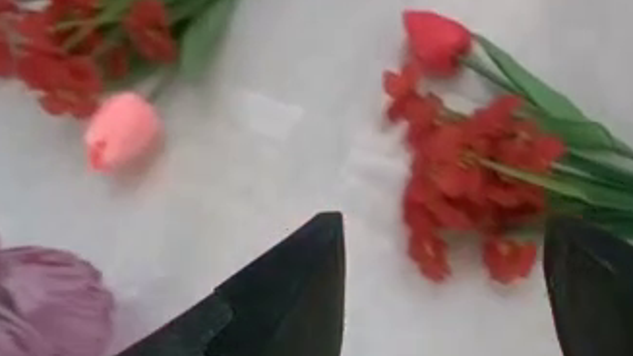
Would the purple vase survive a crop that discards everything to the right of the gripper?
Answer: Yes.
To keep the purple vase in the shot while discarding one half, left or right, which half goes?
Answer: Right.
